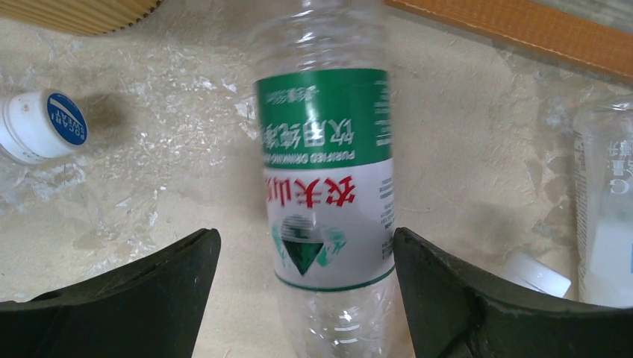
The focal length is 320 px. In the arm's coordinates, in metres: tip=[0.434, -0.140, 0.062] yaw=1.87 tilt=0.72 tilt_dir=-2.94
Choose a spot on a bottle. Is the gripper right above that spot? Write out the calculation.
Bottle: pixel (322, 86)
Where the gripper would land: (305, 234)
Gap right in the picture ≈ 0.005 m
Gap up in the picture ≈ 0.063 m
Picture right, in the arm's axes = (cos(yaw), sin(yaw)) = (cos(1.87), sin(1.87)) = (-0.295, 0.956)
Picture up, in the arm's axes = (-sin(yaw), cos(yaw)) = (-0.956, -0.295)
Move = gap right × picture right + gap up × picture up = 0.005 × (-0.295, 0.956) + 0.063 × (-0.956, -0.295) = (-0.062, -0.014) m
Target = tip + move = (0.434, -0.140) + (-0.062, -0.014) = (0.372, -0.154) m
Distance to move = √((-0.062)² + (-0.014)²) = 0.064 m
Lined up (within 0.02 m)? 0.064 ≥ 0.02, so no
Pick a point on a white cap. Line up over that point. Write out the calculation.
White cap: pixel (42, 122)
Where the gripper would land: (305, 234)
Gap right in the picture ≈ -0.111 m
Gap up in the picture ≈ 0.050 m
Picture right, in the arm's axes = (cos(yaw), sin(yaw)) = (cos(1.87), sin(1.87)) = (-0.295, 0.956)
Picture up, in the arm's axes = (-sin(yaw), cos(yaw)) = (-0.956, -0.295)
Move = gap right × picture right + gap up × picture up = -0.111 × (-0.295, 0.956) + 0.050 × (-0.956, -0.295) = (-0.015, -0.121) m
Target = tip + move = (0.434, -0.140) + (-0.015, -0.121) = (0.419, -0.261) m
Distance to move = √((-0.015)² + (-0.121)²) = 0.122 m
Lined up already (within 0.02 m)? 0.122 ≥ 0.02, so no
